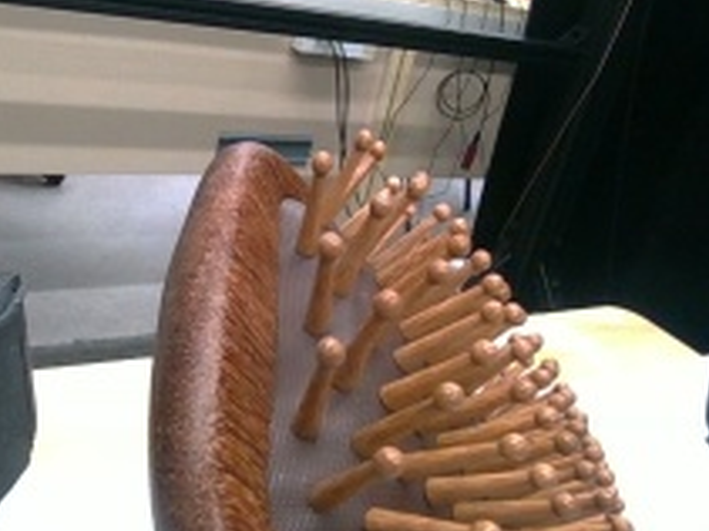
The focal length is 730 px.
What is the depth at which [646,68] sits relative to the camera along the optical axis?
1344 millimetres

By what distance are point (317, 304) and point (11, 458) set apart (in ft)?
0.14

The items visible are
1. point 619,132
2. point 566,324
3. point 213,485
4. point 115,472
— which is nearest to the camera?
point 213,485

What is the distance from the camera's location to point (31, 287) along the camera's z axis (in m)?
1.48

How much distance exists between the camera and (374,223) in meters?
0.10

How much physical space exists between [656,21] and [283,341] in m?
1.40

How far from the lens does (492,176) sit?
55.95 inches

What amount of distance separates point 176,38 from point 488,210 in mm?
678

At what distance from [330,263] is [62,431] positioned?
278 mm

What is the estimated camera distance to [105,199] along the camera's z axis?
1.92 meters

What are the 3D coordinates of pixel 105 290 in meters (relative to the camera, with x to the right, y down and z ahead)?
(-0.540, 0.055, 1.539)

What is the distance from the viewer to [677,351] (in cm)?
55.1

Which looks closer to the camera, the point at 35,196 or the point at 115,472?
the point at 115,472

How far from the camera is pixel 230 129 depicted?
140.6cm

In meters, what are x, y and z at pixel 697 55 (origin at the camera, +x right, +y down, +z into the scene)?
(0.612, -0.378, 1.357)

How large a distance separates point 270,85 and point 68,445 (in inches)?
45.53

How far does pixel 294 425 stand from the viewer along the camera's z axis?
8.0 centimetres

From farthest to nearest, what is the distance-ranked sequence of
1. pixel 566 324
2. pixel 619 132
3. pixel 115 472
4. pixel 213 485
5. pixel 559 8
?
pixel 619 132
pixel 559 8
pixel 566 324
pixel 115 472
pixel 213 485

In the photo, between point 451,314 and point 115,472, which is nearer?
point 451,314

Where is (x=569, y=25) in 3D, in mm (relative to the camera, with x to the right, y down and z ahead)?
(375, -423, 1311)

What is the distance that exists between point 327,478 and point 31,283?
157.1 centimetres

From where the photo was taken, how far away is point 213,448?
2.72 inches

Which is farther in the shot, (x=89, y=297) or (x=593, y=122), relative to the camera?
(x=89, y=297)
